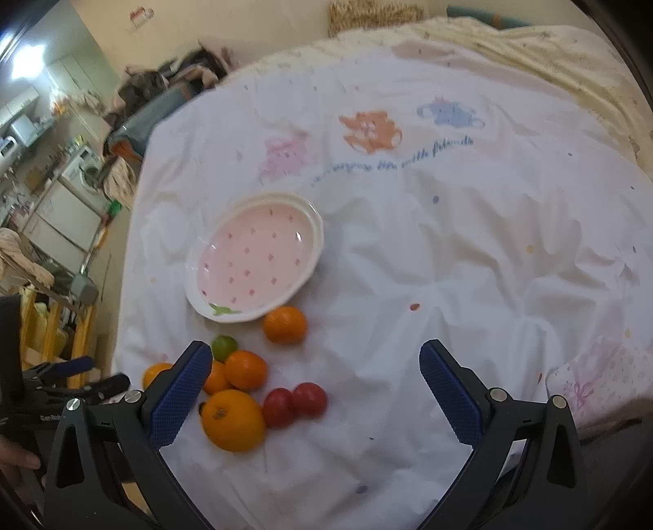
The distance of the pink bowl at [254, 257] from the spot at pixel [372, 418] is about 24.5 cm.
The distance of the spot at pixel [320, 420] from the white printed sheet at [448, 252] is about 20.7 cm.
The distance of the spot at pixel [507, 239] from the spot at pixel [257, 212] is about 33.3 cm.
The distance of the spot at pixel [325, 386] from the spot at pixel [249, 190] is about 32.7 cm.
